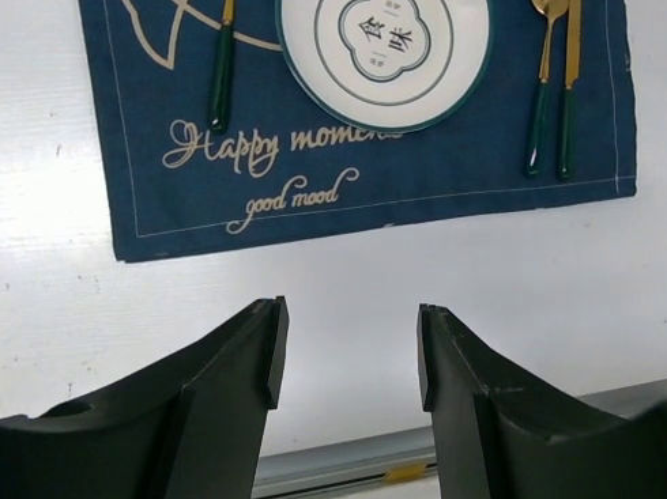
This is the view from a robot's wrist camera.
Q: Judging from the image, how far is the spot at (165, 316) from the spot at (587, 70) (mm)? A rough figure will do. Number only.
A: 426
Q: does the camera sit more than 600 millimetres from the spot at (169, 75)
A: No
Q: Checking: how far is the spot at (364, 261) from the spot at (372, 118) (mm)? A rough figure will do. Number only.
A: 119
Q: Give me the depth of the spot at (372, 118). Measure in mm. A rough figure will do. Number only.
A: 440
Q: Length of the straight line joining the spot at (252, 169) and the spot at (169, 75) (mm)? A rough figure will do. Number only.
A: 94
Q: What's the range from the camera to the spot at (252, 169) (mm)? A rough figure will do. Number only.
A: 436
